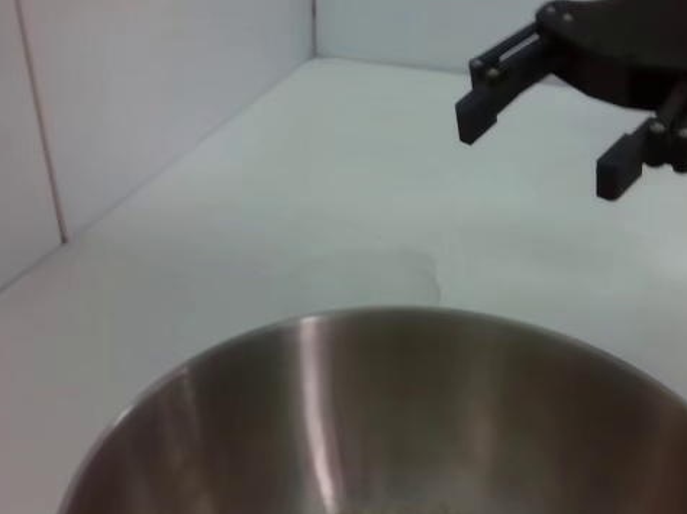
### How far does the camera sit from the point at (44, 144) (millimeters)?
538

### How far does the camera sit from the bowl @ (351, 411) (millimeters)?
366

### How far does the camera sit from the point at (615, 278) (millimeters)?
542

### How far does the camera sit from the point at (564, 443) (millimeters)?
351

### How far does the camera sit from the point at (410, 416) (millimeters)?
370

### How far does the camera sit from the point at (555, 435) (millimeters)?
353

